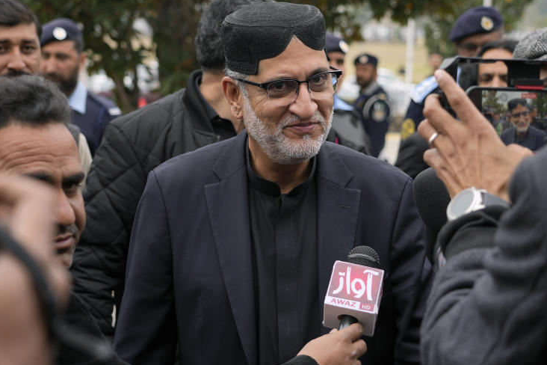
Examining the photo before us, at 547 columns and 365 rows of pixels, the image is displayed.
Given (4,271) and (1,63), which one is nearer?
(4,271)

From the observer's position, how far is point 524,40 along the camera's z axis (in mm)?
3567

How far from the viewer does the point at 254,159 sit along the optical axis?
9.81ft

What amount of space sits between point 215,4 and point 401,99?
27.5m

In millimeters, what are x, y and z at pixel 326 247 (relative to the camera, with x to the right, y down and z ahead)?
(179, 219, 2706)

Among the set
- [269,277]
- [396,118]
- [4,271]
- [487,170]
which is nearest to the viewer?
[4,271]

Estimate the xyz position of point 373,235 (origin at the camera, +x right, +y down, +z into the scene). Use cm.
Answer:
(34, 18, 276)

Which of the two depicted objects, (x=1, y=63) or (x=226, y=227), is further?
(x=1, y=63)

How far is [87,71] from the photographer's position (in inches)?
340

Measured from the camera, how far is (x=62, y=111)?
8.14ft

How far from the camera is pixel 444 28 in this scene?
682 inches

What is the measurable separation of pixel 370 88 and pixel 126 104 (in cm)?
296

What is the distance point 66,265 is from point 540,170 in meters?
1.47

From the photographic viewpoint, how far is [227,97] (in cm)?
322

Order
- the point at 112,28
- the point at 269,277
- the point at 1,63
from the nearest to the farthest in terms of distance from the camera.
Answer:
the point at 269,277, the point at 1,63, the point at 112,28

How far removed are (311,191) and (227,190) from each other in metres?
0.30

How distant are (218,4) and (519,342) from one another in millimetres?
2955

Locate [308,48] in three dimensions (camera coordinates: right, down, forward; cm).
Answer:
(13, -49, 298)

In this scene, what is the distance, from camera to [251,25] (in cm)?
299

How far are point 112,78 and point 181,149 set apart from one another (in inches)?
193

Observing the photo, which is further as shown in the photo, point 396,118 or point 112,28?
point 396,118

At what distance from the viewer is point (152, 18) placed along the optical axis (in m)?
8.28

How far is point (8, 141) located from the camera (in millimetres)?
2286
